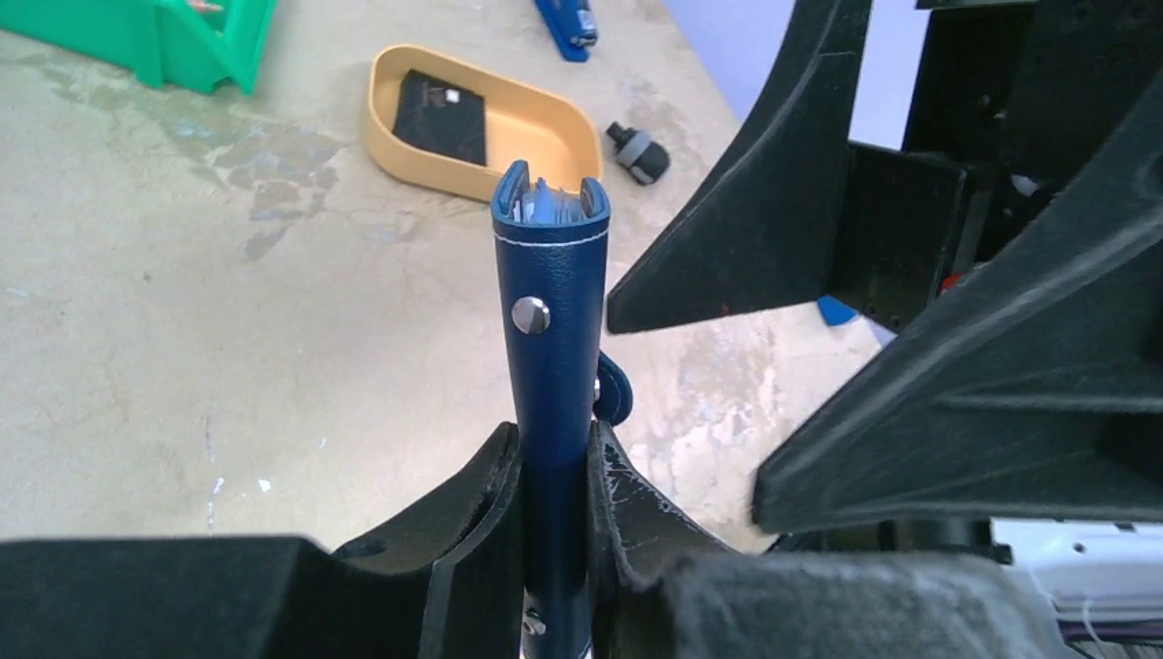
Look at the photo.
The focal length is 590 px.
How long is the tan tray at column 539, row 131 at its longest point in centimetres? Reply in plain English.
Somewhere around 19 centimetres.

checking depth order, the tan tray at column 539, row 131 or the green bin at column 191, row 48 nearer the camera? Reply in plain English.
The nearer one is the green bin.

